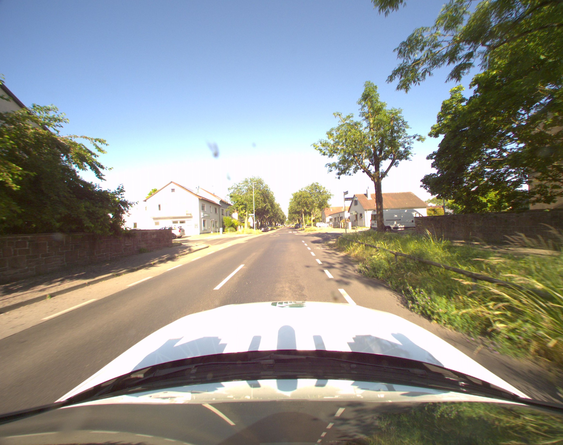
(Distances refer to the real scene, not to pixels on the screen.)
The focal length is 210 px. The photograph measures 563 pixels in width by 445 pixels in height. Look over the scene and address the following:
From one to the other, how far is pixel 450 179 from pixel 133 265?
1511 cm

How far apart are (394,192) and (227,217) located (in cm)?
3463

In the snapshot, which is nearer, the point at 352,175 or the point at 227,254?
the point at 227,254

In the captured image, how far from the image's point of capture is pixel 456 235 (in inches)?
476

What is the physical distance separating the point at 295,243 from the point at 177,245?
362 inches

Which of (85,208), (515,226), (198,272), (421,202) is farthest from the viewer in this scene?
(421,202)

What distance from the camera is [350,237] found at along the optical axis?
1099 cm

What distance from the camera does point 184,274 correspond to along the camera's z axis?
22.3 feet

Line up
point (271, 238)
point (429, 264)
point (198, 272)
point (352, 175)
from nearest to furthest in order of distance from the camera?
point (429, 264) < point (198, 272) < point (352, 175) < point (271, 238)

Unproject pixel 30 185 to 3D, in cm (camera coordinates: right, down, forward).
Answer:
(-797, -109, 658)

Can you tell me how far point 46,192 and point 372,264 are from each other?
10300mm

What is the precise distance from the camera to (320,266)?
7180 mm

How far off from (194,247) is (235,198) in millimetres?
22455

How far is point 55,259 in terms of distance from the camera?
7.78 meters

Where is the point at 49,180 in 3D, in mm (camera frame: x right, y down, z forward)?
(-7538, -1270, 6722)

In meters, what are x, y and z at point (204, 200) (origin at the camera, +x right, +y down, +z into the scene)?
(-14.30, -3.74, 37.40)

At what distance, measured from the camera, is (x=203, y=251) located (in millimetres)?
13229

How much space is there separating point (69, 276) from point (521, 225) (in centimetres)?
1713

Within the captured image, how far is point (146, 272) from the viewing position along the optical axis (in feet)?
25.0

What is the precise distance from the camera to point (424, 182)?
12.4m

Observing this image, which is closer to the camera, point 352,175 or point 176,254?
point 176,254

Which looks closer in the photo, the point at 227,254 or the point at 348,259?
the point at 348,259

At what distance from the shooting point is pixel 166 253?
1238cm
